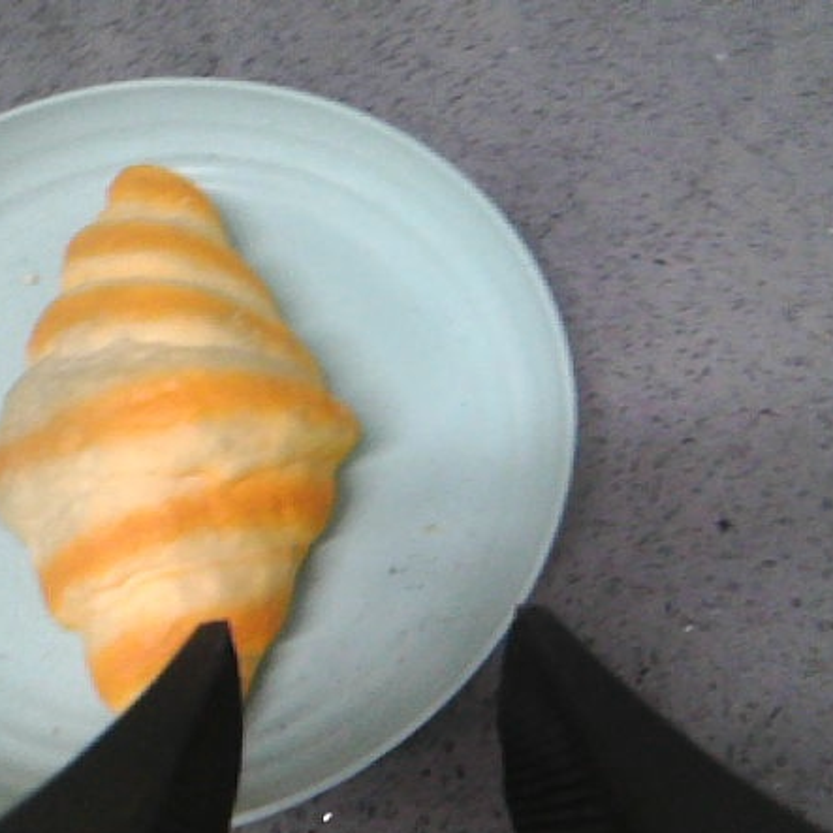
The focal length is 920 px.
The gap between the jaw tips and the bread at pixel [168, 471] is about 93 millimetres.
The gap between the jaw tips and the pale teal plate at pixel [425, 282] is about 166 millimetres.
